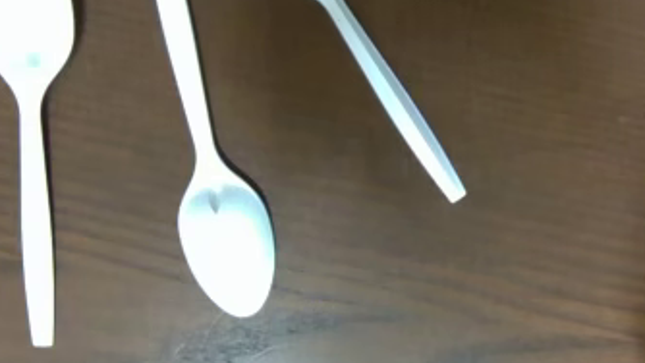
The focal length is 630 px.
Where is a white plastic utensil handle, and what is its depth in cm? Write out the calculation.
Pixel: (33, 172)
Edges: (33, 97), (40, 346)
Apparent size = sqrt((40 - 33)^2 + (346 - 97)^2) = 249 px
Real size ≈ 10.2 cm
Distance = focal length * real size / apparent size = 630 * 10.2 / 249 = 25.8 cm
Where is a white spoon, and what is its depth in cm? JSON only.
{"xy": [223, 215], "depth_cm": 26.1}
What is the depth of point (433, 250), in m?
0.274
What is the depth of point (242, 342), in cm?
26.7
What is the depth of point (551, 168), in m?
0.278
